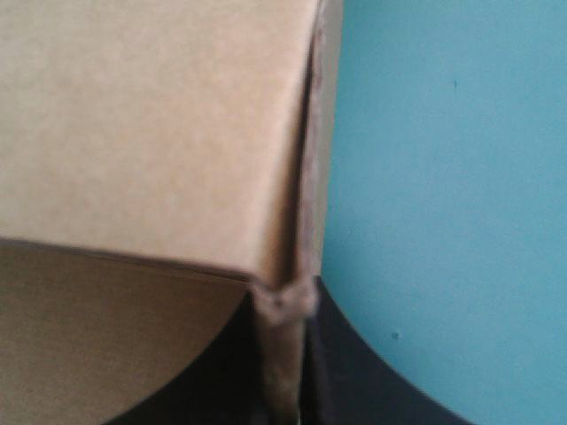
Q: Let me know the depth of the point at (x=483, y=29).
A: 0.312m
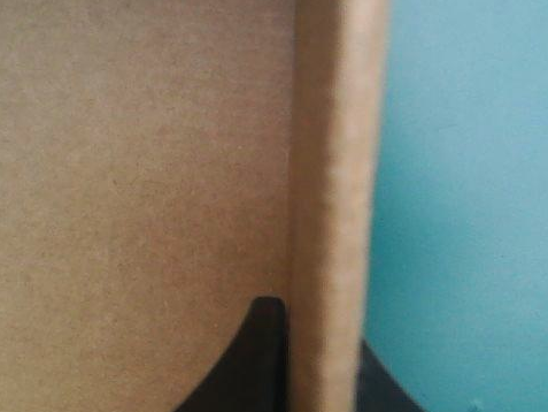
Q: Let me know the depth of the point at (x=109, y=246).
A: 0.151m
